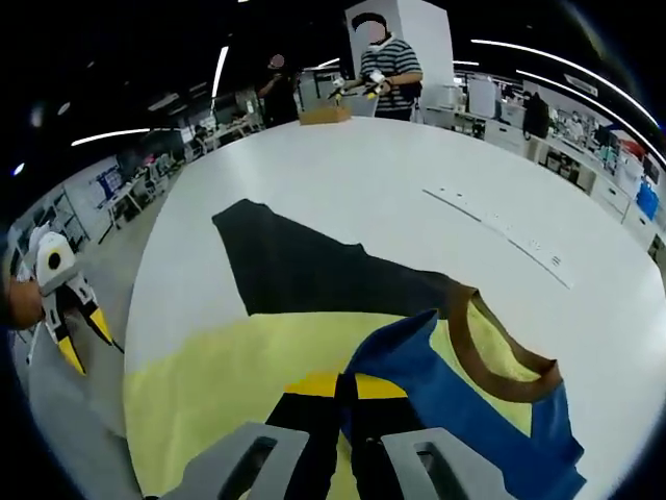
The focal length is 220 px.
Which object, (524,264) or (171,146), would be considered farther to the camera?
(171,146)

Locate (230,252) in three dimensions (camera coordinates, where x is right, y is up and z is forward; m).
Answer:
(-0.160, 0.022, 0.293)

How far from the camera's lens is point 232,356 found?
0.175 m

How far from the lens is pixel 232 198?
44.2 centimetres

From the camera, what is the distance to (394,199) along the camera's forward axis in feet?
1.097

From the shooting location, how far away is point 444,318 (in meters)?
0.176

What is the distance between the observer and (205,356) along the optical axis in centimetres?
17.6

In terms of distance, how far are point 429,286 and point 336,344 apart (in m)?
0.104

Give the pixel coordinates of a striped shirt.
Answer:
(387,63)

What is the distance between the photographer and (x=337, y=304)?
0.207m

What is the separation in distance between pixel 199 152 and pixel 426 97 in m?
5.150

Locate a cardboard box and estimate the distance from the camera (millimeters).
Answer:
[328,115], 994 millimeters

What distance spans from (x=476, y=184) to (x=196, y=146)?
19.676 ft

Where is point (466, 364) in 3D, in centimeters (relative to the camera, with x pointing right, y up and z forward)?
(10.1, -7.7, 14.4)

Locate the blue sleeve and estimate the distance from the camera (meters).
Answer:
(458, 417), 0.116 meters

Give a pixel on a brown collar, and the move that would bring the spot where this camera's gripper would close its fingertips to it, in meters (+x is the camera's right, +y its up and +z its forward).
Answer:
(489, 359), offset (0.111, -0.020, 0.012)

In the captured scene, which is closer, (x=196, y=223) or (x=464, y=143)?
(x=196, y=223)

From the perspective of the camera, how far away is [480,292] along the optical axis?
0.194 meters

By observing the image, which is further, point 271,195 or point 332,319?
point 271,195

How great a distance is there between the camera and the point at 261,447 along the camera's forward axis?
1.84 inches

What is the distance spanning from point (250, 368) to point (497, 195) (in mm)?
465
